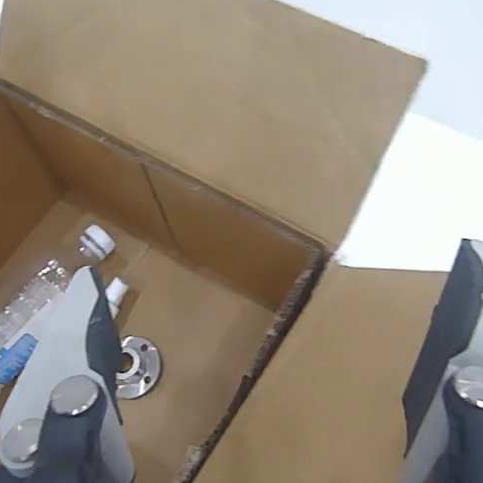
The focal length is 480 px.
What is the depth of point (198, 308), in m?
0.45
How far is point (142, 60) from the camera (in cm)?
31.2
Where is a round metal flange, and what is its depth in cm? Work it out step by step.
Location: (139, 370)
Edges: (136, 397), (143, 337)
Size in the image = √((143 - 136)² + (397 - 337)²) = 60 px
True size ≈ 5.2 cm
Depth = focal length · true size / size in the image = 480 · 5.2 / 60 = 41.6 cm
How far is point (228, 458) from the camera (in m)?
0.25
